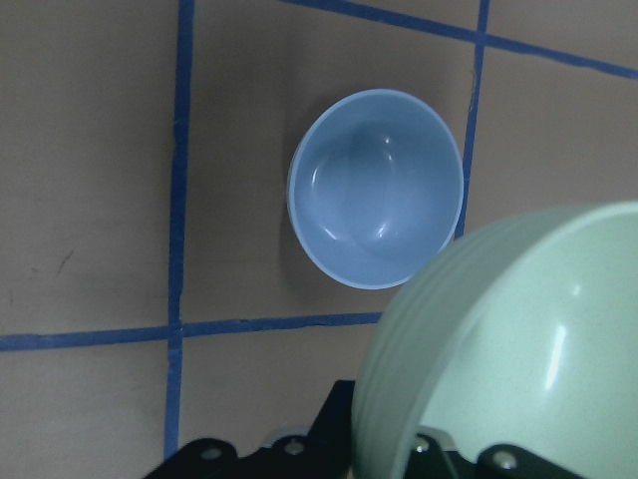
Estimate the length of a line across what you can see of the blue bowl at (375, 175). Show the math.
Actual span ≈ 13.6 cm
Opposite edges: (306, 252), (444, 122)
Span in pixels = √((444 - 306)² + (252 - 122)²) = 190 px
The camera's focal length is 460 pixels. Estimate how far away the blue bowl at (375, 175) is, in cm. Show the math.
Distance from the camera = focal length · actual span / span in pixels = 460 · 13.6 / 190 = 32.9 cm
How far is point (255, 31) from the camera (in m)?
0.323
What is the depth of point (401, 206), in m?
0.366
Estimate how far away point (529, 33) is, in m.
0.412
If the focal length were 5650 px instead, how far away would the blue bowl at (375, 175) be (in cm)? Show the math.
Distance from the camera = focal length · actual span / span in pixels = 5650 · 13.6 / 190 = 404.4 cm
